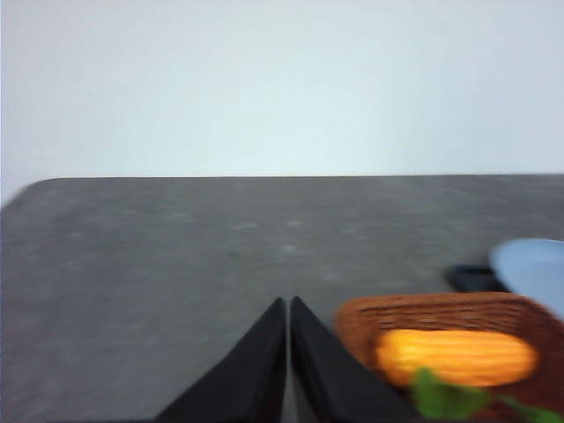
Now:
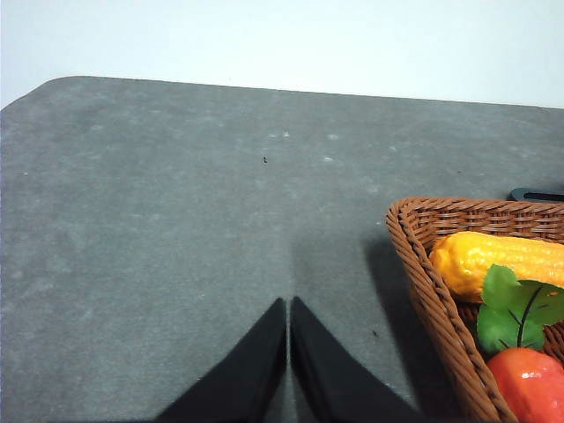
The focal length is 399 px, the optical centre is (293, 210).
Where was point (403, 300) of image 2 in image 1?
hidden
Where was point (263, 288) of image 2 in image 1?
hidden
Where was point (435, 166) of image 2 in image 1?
[384, 247]
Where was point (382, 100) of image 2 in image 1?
[336, 179]
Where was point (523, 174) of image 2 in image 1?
[459, 249]
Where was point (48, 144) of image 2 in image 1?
[30, 258]
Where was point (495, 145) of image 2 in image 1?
[435, 220]
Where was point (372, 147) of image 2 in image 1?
[328, 232]
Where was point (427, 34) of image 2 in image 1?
[369, 123]
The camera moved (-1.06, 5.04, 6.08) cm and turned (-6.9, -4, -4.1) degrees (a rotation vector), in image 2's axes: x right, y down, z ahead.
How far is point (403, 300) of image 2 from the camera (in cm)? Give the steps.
In image 1: hidden, so can't triangulate
Depth by eye: about 30.3 cm
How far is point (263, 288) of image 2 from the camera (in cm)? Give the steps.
In image 1: hidden, so can't triangulate
Depth by eye: about 30.1 cm
